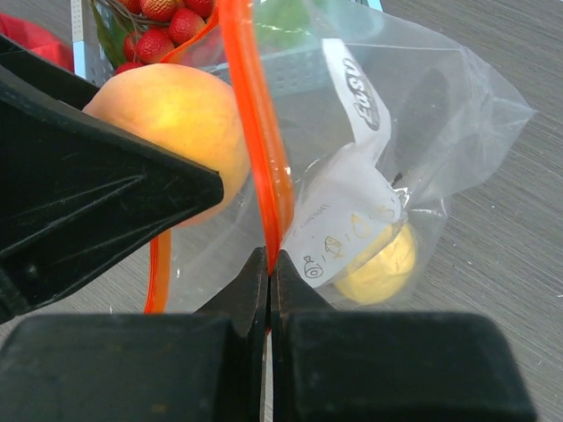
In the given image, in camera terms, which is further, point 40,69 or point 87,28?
point 87,28

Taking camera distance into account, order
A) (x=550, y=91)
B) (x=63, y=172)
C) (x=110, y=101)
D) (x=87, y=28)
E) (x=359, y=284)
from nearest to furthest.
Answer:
(x=63, y=172), (x=110, y=101), (x=359, y=284), (x=87, y=28), (x=550, y=91)

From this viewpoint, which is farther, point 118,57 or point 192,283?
point 118,57

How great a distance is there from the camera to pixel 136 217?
125 millimetres

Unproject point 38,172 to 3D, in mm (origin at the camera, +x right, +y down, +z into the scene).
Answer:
(-69, -11, 97)

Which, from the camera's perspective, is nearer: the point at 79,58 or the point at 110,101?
the point at 110,101

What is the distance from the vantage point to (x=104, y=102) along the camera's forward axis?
137mm

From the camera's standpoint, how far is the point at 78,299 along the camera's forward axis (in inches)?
14.11

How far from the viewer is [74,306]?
35.7 centimetres

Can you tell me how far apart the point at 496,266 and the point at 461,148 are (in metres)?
0.12

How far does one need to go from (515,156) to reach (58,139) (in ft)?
1.35

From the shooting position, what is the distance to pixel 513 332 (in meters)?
0.33

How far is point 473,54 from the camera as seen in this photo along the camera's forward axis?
0.40 metres

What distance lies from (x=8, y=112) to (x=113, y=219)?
4.4 cm

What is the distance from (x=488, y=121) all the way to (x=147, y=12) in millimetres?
374

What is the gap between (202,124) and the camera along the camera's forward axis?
0.454 ft

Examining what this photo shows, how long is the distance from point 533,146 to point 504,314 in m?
0.18

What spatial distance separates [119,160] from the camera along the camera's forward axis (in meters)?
0.11

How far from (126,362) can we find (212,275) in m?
0.34

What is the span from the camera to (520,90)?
38.8 centimetres

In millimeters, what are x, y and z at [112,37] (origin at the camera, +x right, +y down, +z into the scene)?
(-190, -195, 388)

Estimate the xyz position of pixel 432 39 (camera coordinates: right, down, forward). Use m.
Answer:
(0.172, -0.195, 0.401)

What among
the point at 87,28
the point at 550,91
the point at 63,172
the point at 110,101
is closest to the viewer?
the point at 63,172
